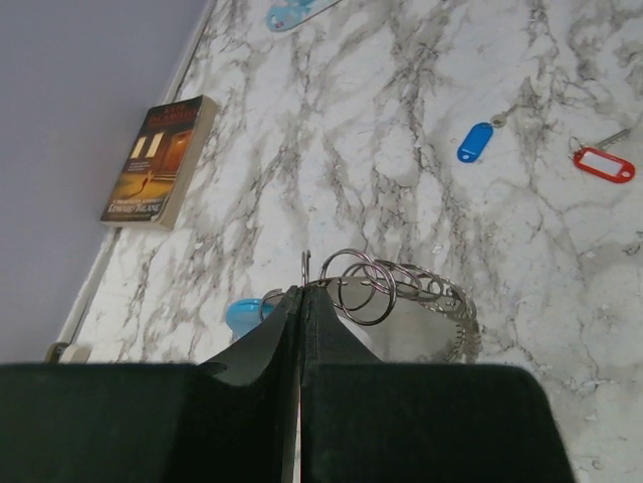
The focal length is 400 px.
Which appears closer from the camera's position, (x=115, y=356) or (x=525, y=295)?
(x=525, y=295)

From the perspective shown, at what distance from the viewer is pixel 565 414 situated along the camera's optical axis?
28.8cm

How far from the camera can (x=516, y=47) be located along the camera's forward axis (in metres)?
0.42

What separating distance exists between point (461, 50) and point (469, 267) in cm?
26.3

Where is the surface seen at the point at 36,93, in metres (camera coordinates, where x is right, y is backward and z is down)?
(-0.351, -0.473, -0.187)

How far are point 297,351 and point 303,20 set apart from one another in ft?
1.98

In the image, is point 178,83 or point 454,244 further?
point 178,83

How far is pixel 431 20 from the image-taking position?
0.48 meters

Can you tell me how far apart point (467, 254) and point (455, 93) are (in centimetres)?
19.0

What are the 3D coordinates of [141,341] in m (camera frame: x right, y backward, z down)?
(-0.216, -0.459, 0.111)

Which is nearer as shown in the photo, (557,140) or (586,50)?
(557,140)

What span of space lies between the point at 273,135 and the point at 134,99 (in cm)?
25.3

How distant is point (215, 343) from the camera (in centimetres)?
42.0

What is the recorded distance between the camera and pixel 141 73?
601 millimetres

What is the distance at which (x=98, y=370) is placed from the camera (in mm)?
34

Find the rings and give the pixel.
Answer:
[367, 287]

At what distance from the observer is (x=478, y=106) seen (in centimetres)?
41.4

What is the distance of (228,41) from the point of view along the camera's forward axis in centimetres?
62.5
